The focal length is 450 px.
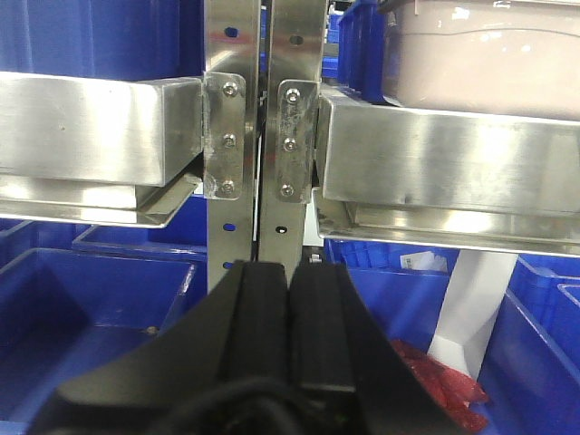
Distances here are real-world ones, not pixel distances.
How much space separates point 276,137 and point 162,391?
14.82 inches

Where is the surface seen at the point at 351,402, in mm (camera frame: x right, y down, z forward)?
(11, 31, 67)

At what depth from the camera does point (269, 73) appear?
41.3 cm

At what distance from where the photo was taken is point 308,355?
0.08m

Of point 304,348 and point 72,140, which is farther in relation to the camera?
point 72,140

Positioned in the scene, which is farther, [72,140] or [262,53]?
[262,53]

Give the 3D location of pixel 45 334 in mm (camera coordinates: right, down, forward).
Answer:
(-481, 283, 930)

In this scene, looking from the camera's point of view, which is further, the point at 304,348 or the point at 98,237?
the point at 98,237

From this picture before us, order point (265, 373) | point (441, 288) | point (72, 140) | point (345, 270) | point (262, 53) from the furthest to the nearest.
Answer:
point (441, 288) → point (262, 53) → point (72, 140) → point (345, 270) → point (265, 373)

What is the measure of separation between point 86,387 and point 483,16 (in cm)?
37.7

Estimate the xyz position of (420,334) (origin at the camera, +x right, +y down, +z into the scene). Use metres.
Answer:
(0.297, 0.289, 0.947)

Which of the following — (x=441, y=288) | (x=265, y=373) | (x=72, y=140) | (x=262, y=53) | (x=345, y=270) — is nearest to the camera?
(x=265, y=373)

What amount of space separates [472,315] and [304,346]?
0.94 meters

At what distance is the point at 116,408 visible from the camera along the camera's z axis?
0.187ft

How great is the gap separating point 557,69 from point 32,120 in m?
0.36

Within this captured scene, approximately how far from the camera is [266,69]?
0.41 metres

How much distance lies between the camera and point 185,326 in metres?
0.08

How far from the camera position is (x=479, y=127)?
0.30 metres

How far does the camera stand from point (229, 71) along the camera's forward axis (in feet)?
1.32

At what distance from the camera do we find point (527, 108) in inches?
12.74

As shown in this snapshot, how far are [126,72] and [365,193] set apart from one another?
28.3cm

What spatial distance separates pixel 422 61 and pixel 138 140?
0.22m

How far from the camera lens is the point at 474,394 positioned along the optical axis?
0.85m
